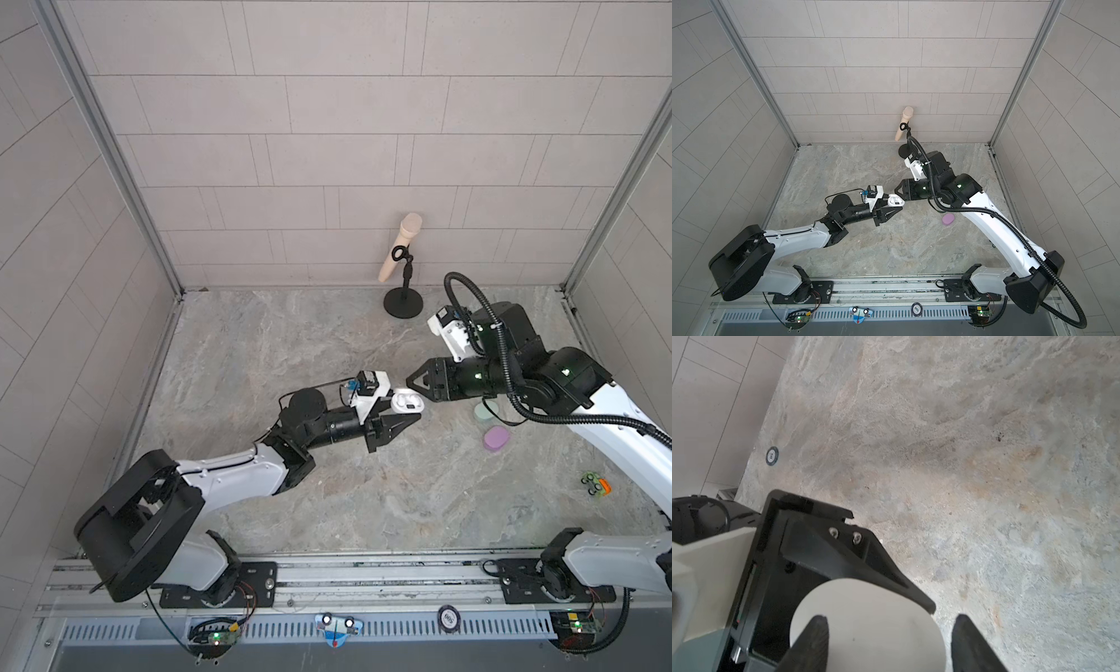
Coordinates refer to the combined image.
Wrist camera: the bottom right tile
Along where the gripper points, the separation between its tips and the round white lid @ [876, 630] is 0.5 cm.
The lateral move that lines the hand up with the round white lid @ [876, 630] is 0.2 cm to the left.
